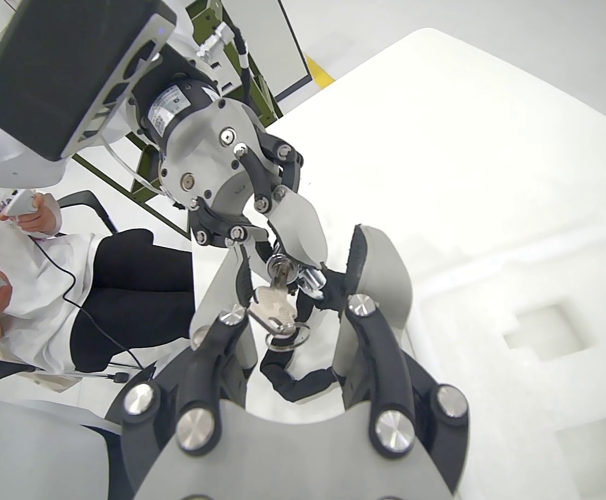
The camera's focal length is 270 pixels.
Tell me whether the keyhole at column 282, row 269 is closer to the camera than the silver key at column 273, row 307.
Answer:
No
From the camera's viewpoint, is point column 516, row 286 closer in than point column 111, row 229?
Answer:
Yes
which is nearer, point column 484, row 191 or point column 105, row 214
Answer:
Point column 484, row 191
Between the keyhole at column 282, row 269 and the silver key at column 273, row 307, how far is it, in cm? Round it.
Answer:
About 3cm
In terms of distance to the camera, which is greater: point column 329, row 327 or point column 206, row 353?
Answer:
Point column 329, row 327
distance camera point column 174, row 380
Give it in cm. Round it.
Answer:
About 8cm
What is the direct line distance between point column 174, row 380 and point column 329, row 327, in cm? Round it.
Answer:
About 25cm
